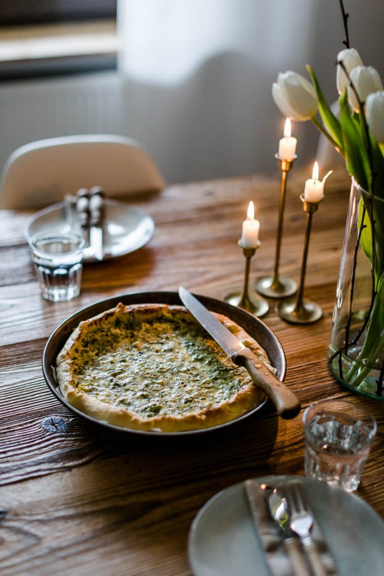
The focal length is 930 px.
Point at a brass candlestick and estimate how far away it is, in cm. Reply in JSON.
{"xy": [277, 280], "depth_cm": 137.1}
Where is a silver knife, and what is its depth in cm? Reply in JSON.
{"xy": [244, 358], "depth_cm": 109.0}
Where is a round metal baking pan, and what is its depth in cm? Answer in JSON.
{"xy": [160, 298], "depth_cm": 125.8}
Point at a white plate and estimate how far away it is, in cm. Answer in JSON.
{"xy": [116, 226], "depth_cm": 151.0}
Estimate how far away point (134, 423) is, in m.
1.019
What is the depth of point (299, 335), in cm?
126.4
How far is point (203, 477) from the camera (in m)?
1.021
